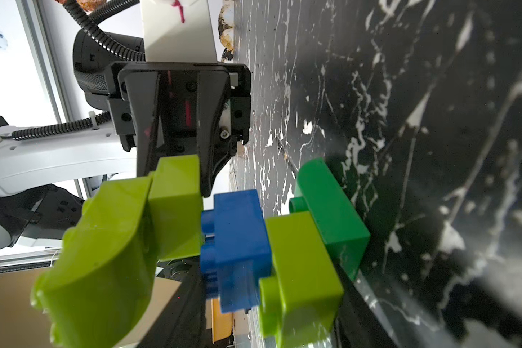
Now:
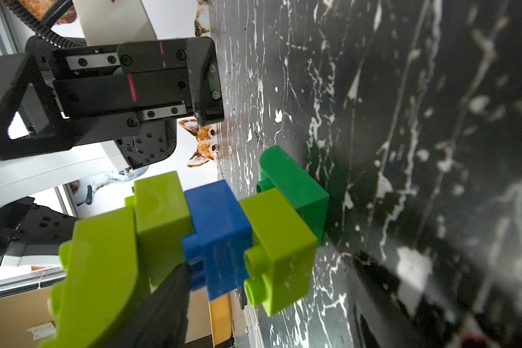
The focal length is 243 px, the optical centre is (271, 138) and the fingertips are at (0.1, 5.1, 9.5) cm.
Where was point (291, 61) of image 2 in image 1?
[329, 70]
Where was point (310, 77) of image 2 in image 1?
[354, 92]
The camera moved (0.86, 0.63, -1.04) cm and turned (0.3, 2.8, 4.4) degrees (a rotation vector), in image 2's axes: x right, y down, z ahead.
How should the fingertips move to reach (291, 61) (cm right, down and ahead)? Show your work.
Match in image 1: (329, 70)
Lens distortion: small
Without the rotation = (329, 70) rotated by (-0.3, -2.8, -4.4) degrees = (311, 68)
Shift in x = 311 − 291 = 20 px
Pixels from centre = 311 − 271 = 40 px
Depth = (focal length × move right − pixels from centre × move ahead) ÷ shift = (243 × 0.86 − 40 × (-1.04)) ÷ 20 = (208.98 − (-41.6)) ÷ 20 = 250.58 ÷ 20 = 12.5 cm
Right of the camera ≈ 1.0 cm
Down from the camera ≈ -3.7 cm
From the fingertips = (right, down, depth) − fingertips = (1.0, -3.7, 12.5) − (0.1, 5.1, 9.5) = (0.9, -8.8, 3.0) cm
Would closing now pinch that exact spot? no
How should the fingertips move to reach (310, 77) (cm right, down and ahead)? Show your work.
Match in image 1: (354, 92)
Lens distortion: small
Without the rotation = (354, 92) rotated by (-0.3, -2.8, -4.4) degrees = (337, 88)
Shift in x = 337 − 310 = 27 px
Pixels from centre = 337 − 271 = 66 px
Depth = (focal length × move right − pixels from centre × move ahead) ÷ shift = (243 × 0.86 − 66 × (-1.04)) ÷ 27 = (208.98 − (-68.64)) ÷ 27 = 277.62 ÷ 27 = 10.3 cm
Right of the camera ≈ 1.6 cm
Down from the camera ≈ -2.4 cm
From the fingertips = (right, down, depth) − fingertips = (1.6, -2.4, 10.3) − (0.1, 5.1, 9.5) = (1.5, -7.5, 0.8) cm
Would closing now pinch that exact spot? no
